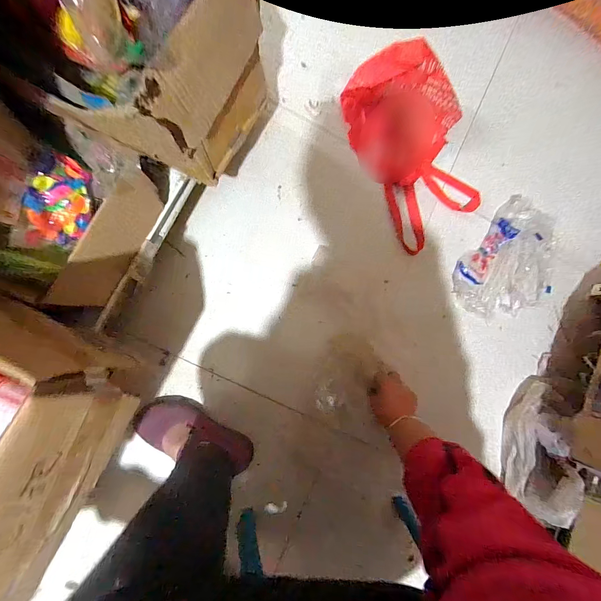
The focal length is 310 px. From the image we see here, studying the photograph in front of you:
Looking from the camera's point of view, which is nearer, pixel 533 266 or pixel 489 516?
pixel 489 516

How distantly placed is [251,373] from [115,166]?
0.445 metres

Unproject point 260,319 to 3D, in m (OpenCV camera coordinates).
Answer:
(-0.086, 0.041, 0.680)

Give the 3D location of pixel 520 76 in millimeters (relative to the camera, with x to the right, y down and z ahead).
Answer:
(697, -707, 993)

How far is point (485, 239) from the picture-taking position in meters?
0.737

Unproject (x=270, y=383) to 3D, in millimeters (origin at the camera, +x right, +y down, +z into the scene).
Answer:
(-65, 178, 676)

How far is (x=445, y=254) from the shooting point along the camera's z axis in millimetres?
742

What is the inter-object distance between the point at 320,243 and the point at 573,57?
3.108ft

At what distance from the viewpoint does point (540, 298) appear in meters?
0.742

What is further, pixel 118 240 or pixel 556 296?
pixel 556 296

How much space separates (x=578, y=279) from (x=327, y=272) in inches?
25.03

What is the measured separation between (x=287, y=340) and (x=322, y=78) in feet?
1.968

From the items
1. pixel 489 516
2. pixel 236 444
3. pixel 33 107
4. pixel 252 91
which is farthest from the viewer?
pixel 236 444

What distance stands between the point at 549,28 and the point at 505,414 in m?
1.091

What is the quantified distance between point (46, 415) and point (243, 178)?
1.858ft

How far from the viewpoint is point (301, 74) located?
70.9 cm

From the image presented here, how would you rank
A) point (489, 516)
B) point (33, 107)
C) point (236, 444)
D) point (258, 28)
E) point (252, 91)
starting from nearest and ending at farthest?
point (489, 516) < point (33, 107) < point (258, 28) < point (252, 91) < point (236, 444)

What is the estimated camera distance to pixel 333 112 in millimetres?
712

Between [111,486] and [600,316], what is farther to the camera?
[600,316]

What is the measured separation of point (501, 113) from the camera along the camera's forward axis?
1035mm

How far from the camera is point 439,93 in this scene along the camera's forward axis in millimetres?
724

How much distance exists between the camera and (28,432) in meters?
0.258

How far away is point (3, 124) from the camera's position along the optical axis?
322 mm
